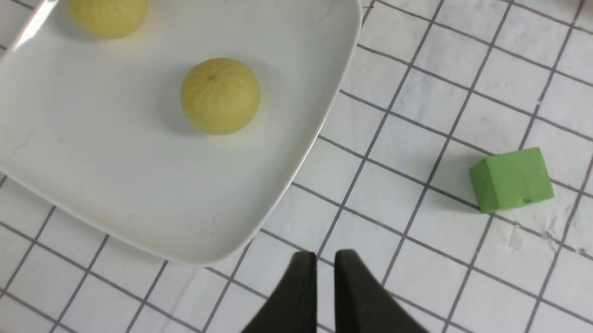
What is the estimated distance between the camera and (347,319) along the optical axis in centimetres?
9.6

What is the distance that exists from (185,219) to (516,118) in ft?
0.815

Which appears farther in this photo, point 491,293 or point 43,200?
point 43,200

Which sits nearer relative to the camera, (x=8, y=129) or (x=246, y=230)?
(x=246, y=230)

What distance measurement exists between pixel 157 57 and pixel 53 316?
7.96 inches

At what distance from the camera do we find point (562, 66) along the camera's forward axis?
0.312 m

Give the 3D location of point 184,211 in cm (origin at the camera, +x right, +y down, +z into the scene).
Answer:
(-8.5, 2.6, 29.8)

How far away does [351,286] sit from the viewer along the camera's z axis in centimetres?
9.3

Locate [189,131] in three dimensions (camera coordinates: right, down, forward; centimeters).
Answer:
(-8.6, -3.2, 31.1)

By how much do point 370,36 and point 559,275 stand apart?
21.6cm

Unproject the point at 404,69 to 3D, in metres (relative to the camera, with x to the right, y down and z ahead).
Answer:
(0.075, -0.080, 0.319)

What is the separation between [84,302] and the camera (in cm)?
29.6

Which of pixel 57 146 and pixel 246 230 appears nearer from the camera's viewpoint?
pixel 246 230

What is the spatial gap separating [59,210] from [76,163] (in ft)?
0.124

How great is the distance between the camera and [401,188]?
30.0 centimetres

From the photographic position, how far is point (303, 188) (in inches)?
11.98

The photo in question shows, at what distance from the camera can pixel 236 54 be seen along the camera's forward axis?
1.054ft

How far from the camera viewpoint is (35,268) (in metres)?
0.304

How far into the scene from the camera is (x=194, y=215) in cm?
29.7

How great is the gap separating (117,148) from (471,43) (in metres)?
0.277

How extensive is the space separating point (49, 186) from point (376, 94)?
24.8 centimetres
